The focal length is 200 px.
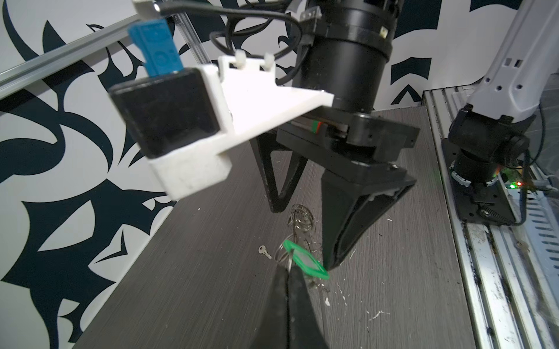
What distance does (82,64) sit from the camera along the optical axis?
473mm

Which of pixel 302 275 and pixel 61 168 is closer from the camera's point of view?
pixel 302 275

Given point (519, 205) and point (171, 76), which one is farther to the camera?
point (519, 205)

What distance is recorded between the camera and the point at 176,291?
0.451 metres

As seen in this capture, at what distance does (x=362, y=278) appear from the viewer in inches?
13.34

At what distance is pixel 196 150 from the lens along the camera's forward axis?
0.082 m

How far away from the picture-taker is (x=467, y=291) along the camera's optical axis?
0.933 feet

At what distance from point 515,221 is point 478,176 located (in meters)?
0.081

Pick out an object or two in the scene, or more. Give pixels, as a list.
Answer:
- green tag (305, 262)

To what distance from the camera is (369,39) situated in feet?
0.340

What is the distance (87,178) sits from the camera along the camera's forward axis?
1.613 ft

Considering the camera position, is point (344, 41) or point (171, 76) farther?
point (344, 41)

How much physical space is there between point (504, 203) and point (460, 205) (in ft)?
0.198

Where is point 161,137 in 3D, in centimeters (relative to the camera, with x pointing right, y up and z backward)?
(-4.4, 1.3, -7.5)

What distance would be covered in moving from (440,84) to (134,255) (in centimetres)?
100.2

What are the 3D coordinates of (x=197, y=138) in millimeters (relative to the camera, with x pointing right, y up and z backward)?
(-34, 14, -82)

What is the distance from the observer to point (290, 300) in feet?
0.242

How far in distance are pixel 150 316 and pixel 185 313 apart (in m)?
0.089
